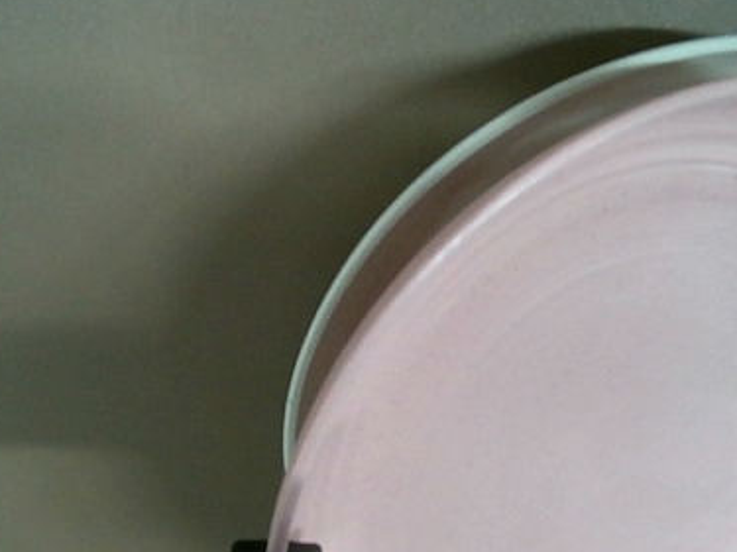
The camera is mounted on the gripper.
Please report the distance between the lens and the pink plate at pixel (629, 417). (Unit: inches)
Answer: 7.2 inches.
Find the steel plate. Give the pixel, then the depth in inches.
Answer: Not found.
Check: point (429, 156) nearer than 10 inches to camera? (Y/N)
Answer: Y.
